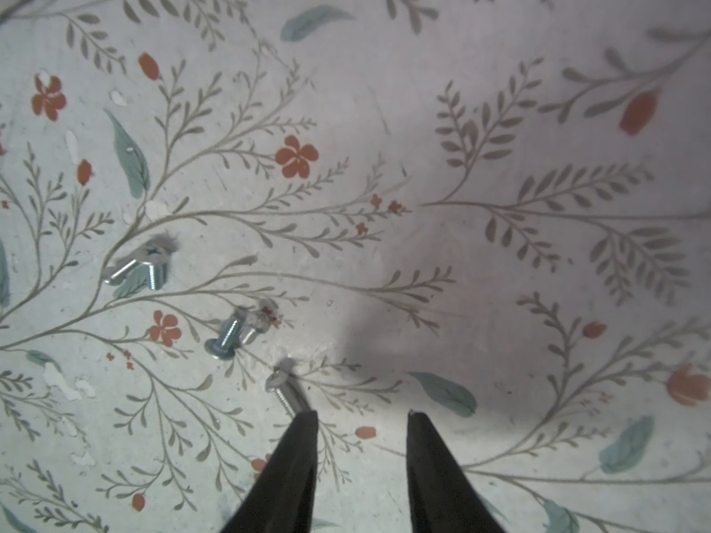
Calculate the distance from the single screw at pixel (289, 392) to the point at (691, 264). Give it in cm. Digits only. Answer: 13.6
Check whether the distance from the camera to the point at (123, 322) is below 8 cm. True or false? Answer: False
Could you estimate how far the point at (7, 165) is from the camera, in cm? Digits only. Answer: 12.9
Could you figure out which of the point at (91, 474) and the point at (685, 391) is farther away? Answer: point at (91, 474)
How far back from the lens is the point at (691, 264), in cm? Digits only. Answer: 8.6
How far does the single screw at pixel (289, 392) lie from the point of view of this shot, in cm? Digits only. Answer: 11.6
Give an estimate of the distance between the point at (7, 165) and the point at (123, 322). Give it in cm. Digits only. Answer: 7.8
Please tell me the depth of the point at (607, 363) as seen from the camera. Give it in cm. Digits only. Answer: 9.6
